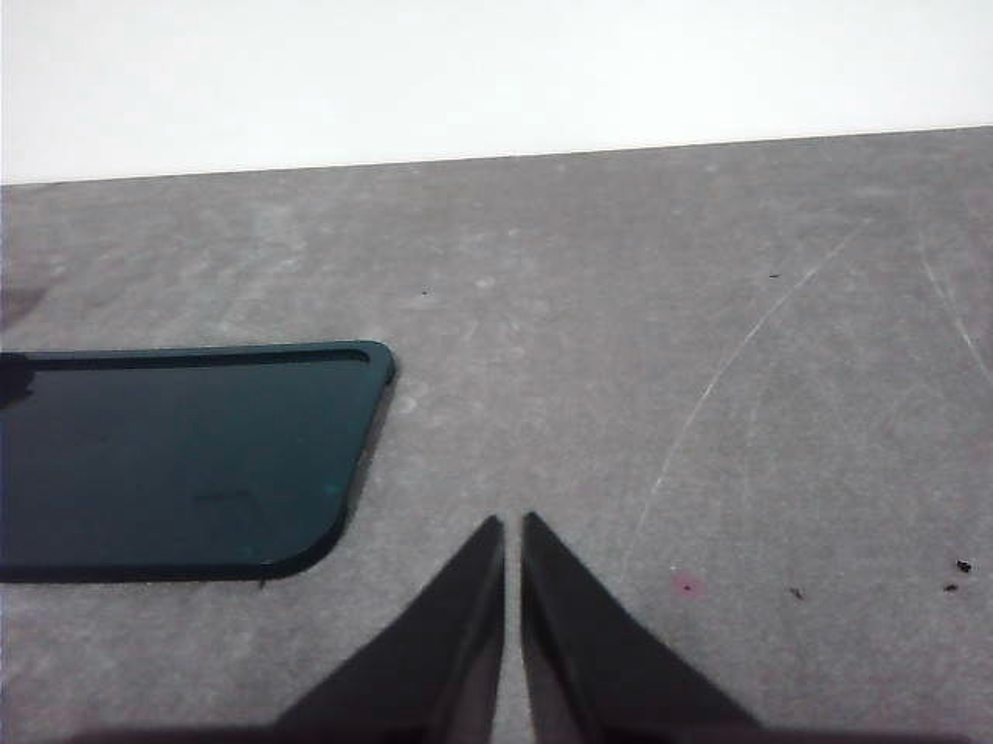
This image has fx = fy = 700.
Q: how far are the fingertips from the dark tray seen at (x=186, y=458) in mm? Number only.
254

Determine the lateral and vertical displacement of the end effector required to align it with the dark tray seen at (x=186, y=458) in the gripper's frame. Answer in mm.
151 to the left, then 85 down

